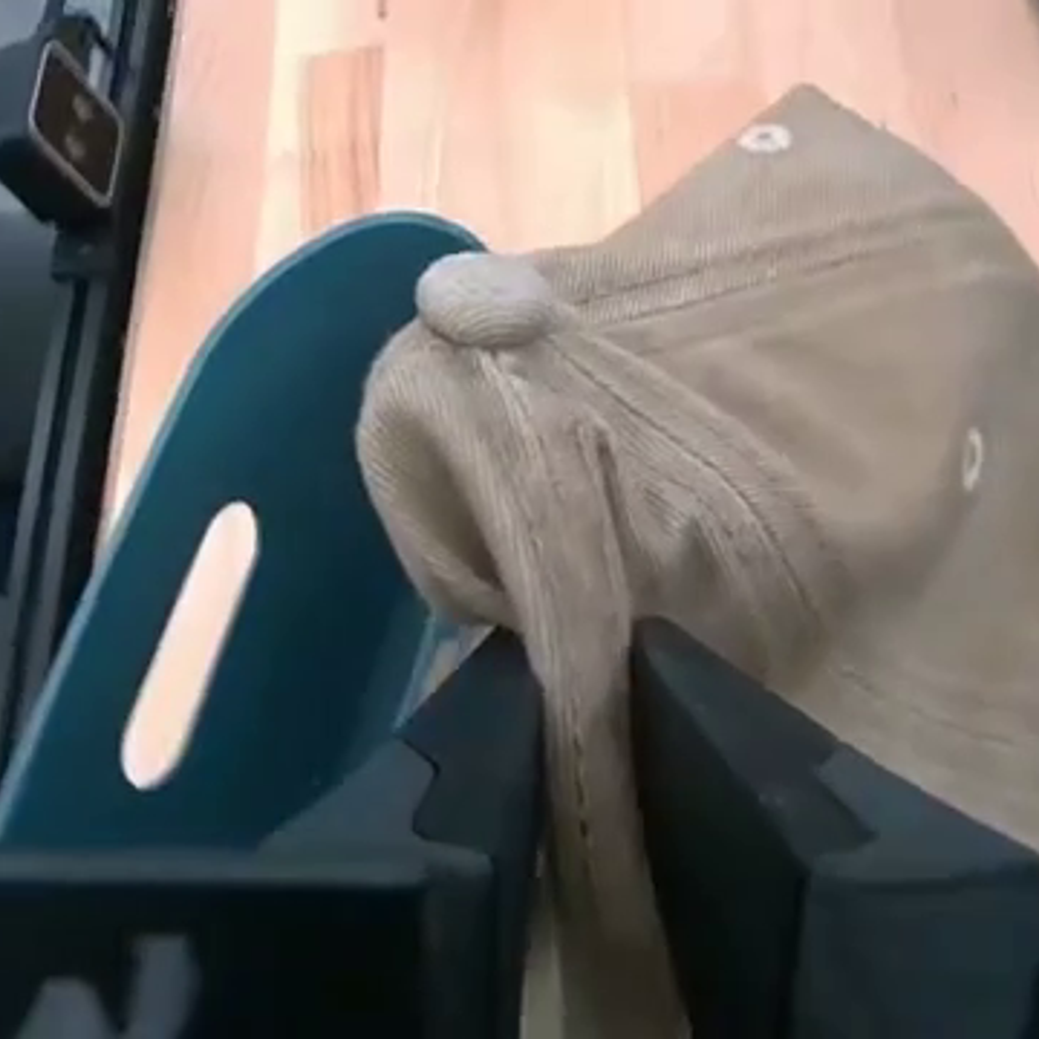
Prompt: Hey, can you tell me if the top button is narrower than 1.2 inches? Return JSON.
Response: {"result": true}

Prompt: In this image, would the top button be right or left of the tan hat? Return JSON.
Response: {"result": "left"}

